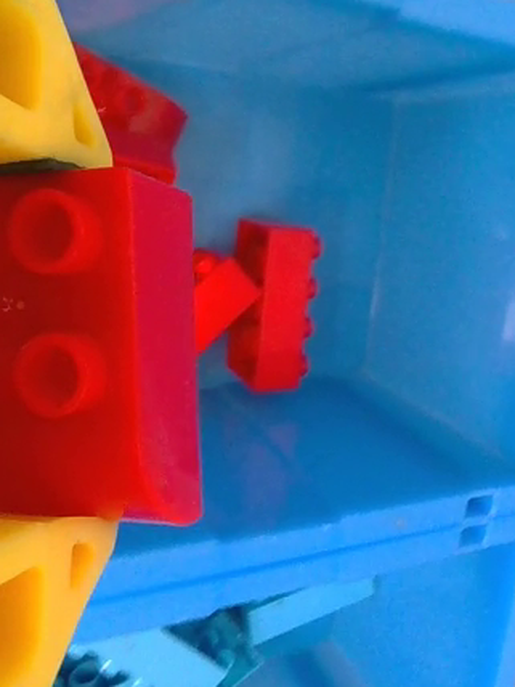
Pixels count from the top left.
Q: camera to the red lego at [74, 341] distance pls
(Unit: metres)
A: 0.073 m or so.
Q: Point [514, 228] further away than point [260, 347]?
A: No.
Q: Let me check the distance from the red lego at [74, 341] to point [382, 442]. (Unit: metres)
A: Straight line: 0.174 m.
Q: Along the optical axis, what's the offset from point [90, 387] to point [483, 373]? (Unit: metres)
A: 0.153 m behind.
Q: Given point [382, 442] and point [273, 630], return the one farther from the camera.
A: That's point [273, 630].
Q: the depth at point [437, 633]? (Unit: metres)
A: About 0.257 m from the camera.
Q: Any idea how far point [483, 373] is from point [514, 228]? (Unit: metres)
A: I'd say 0.053 m.
